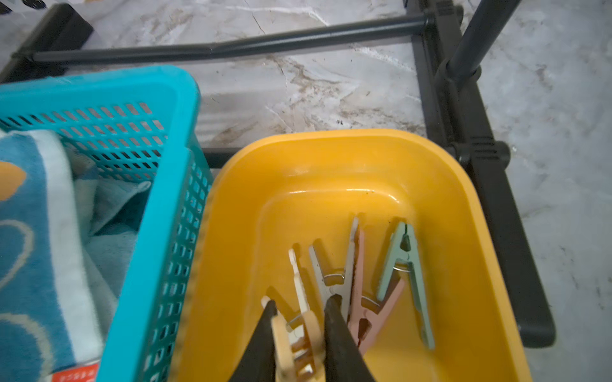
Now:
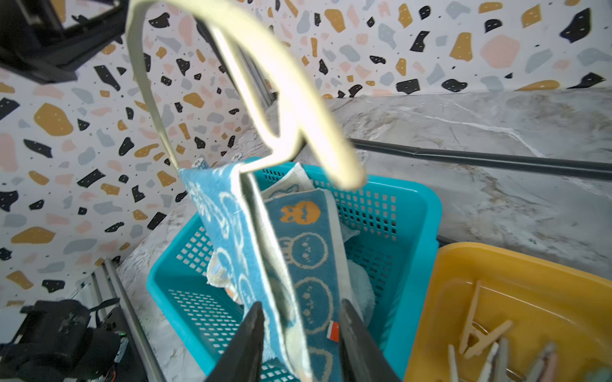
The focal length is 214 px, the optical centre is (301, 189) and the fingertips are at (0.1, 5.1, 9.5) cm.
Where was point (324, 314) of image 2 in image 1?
[34, 369]
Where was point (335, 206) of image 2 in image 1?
[67, 155]
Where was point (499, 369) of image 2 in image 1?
[315, 279]
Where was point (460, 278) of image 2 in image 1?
[278, 191]
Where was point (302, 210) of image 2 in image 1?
out of view
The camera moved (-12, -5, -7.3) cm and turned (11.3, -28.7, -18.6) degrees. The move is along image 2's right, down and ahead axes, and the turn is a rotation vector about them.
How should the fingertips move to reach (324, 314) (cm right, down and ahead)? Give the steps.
Same point in image 1: (34, 369)
Lens distortion: small
Without the rotation = (34, 369) rotated by (-11.3, 28.7, 18.6) degrees = (164, 300)
Disparity in x = 164 - 324 = -160 px
Pixels from centre = 164 - 301 = -137 px
Depth = (focal length * move right - pixels from centre * move ahead) / disparity = (214 * (-12) - (-137) * (-7.3)) / (-160) = (-2568 - 1000.1) / (-160) = -3568.1 / (-160) = 22.3 cm
Right of the camera ~ 2.4 cm
Down from the camera ~ 12.1 cm
From the fingertips = (right, down, depth) - fingertips = (2.4, 12.1, 22.3) - (0.1, 5.1, 9.5) = (2.3, 7.0, 12.8) cm
Between the fingers? no
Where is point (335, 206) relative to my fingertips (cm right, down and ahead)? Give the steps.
Same point in image 1: (67, 155)
Lens distortion: small
Without the rotation = (67, 155) rotated by (-11.3, 28.7, 18.6) degrees = (239, 164)
Disparity in x = 239 - 335 = -96 px
Pixels from centre = 239 - 301 = -62 px
Depth = (focal length * move right - pixels from centre * move ahead) / disparity = (214 * (-12) - (-62) * (-7.3)) / (-96) = (-2568 - 452.6) / (-96) = -3020.6 / (-96) = 31.5 cm
Right of the camera ~ 5.0 cm
Down from the camera ~ 2.3 cm
From the fingertips = (right, down, depth) - fingertips = (5.0, 2.3, 31.5) - (0.1, 5.1, 9.5) = (4.9, -2.8, 22.0) cm
Between the fingers? no
